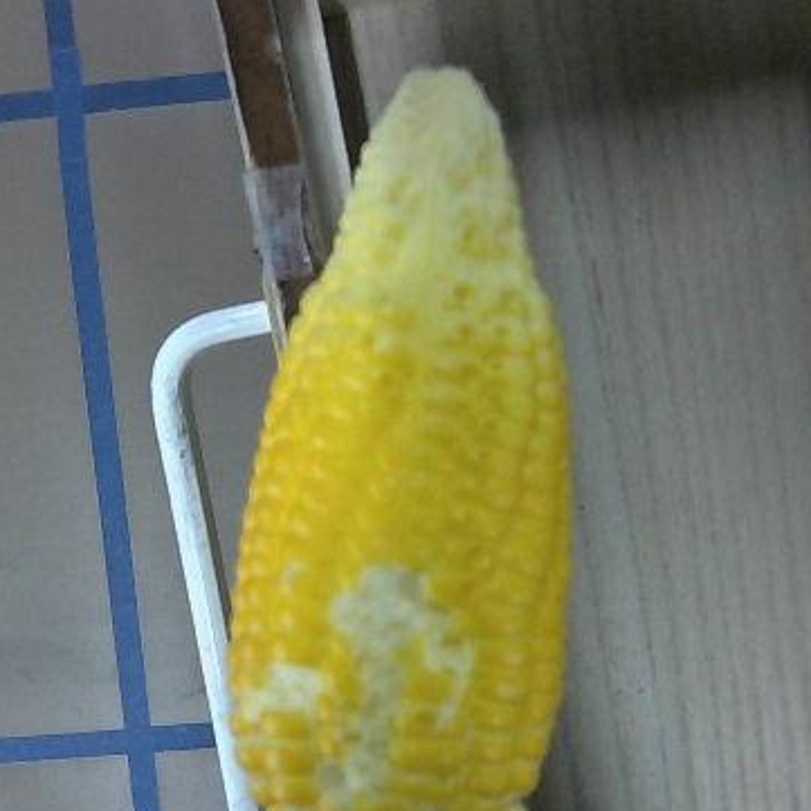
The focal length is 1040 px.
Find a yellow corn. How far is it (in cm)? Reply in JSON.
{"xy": [396, 650], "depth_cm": 13.0}
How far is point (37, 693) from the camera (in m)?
0.40
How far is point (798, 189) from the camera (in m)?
0.26
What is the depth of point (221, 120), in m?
0.38
